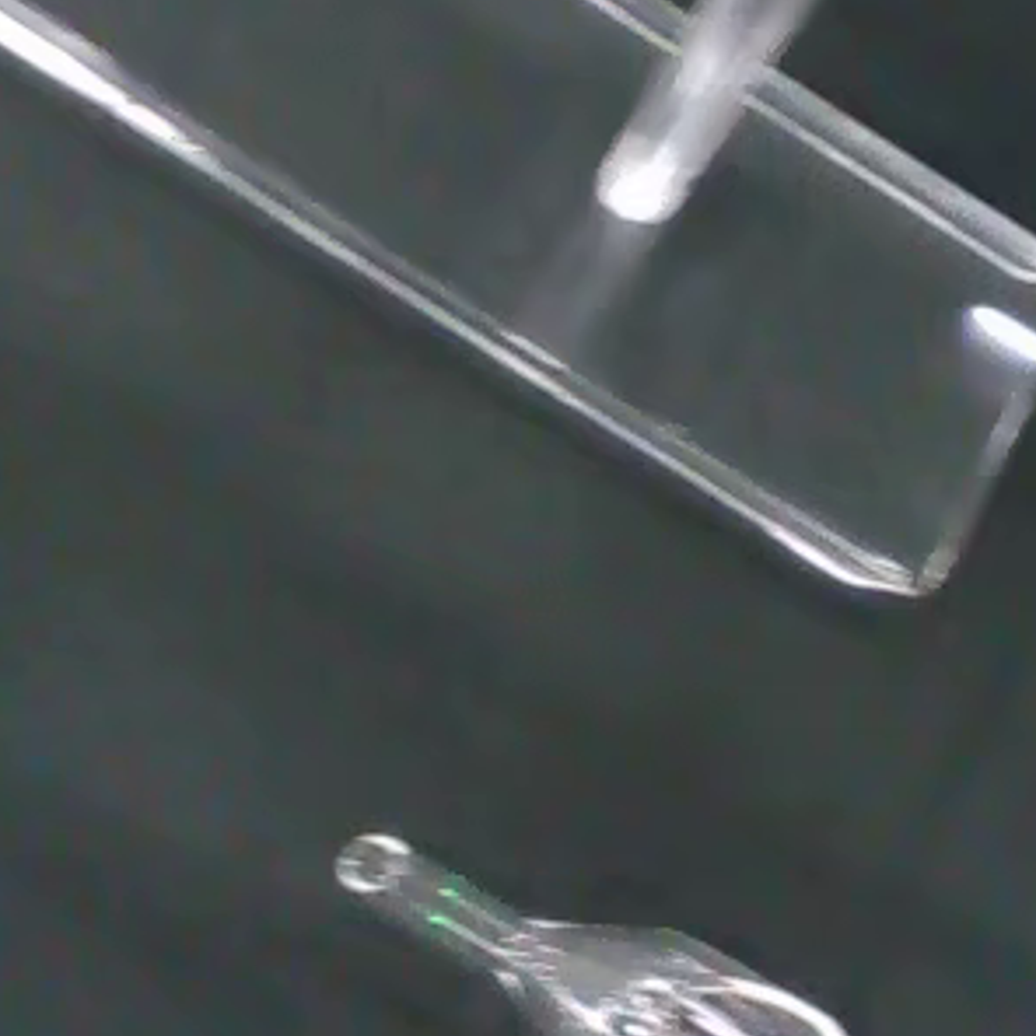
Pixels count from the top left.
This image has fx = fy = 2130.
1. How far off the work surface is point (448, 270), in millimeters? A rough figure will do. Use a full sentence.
Measured up from the work surface, point (448, 270) is at 0 millimetres.
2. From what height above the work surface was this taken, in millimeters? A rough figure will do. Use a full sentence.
The lens's height over the work surface is 405 millimetres.
